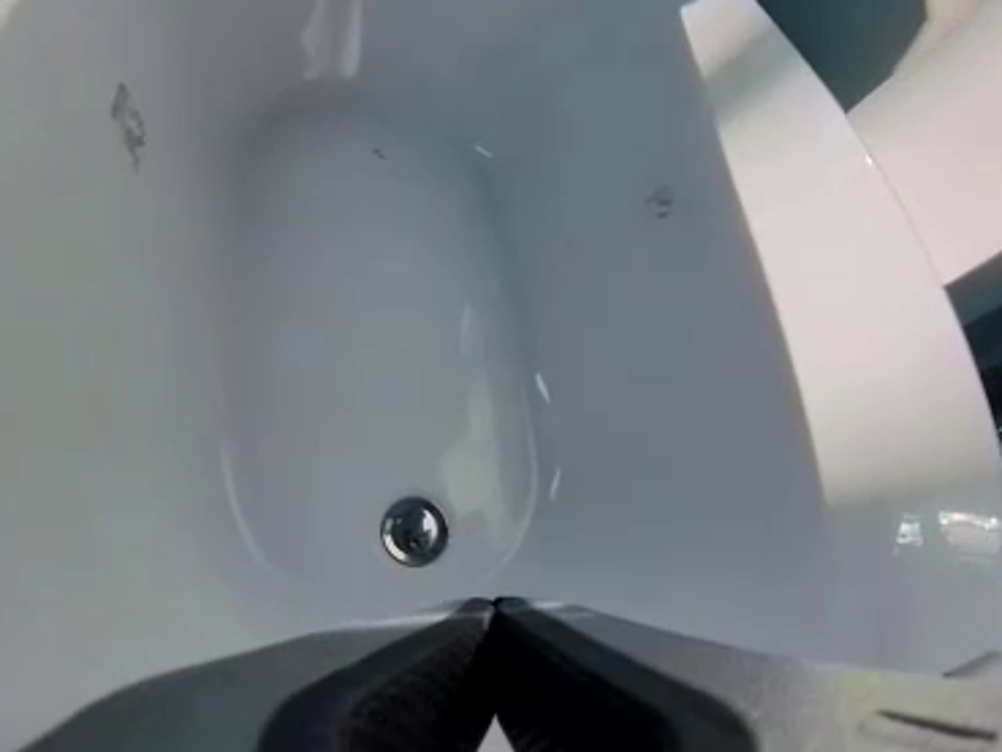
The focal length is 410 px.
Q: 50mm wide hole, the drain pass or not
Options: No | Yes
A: No
